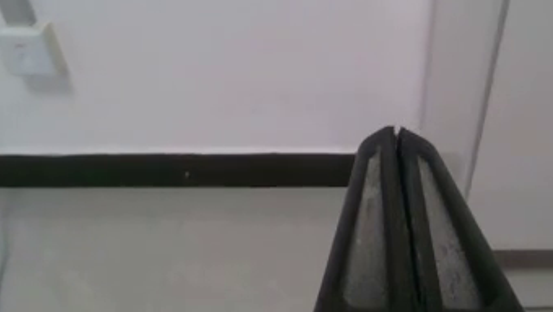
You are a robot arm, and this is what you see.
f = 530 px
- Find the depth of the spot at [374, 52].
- around 73.6 cm
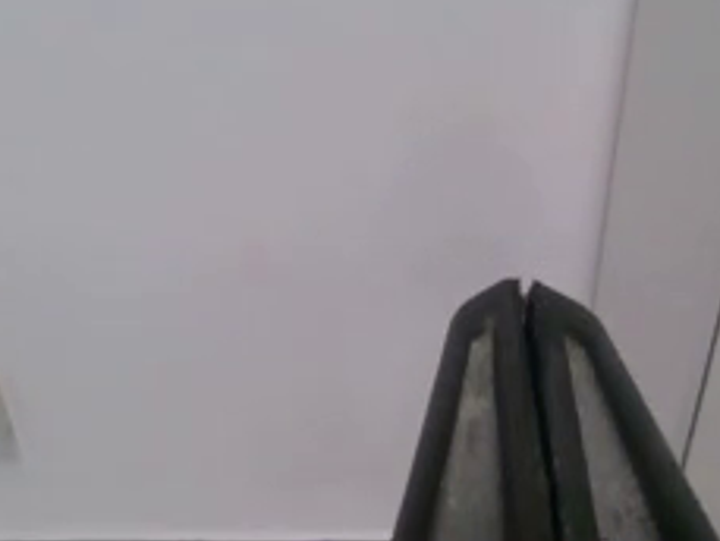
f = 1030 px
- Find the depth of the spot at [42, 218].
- around 81.6 cm
